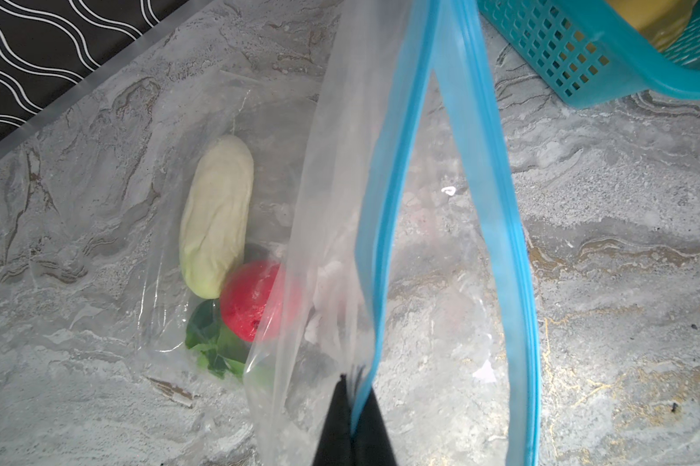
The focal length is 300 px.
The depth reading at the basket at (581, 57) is 0.196 metres.
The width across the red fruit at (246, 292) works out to 0.039 metres.
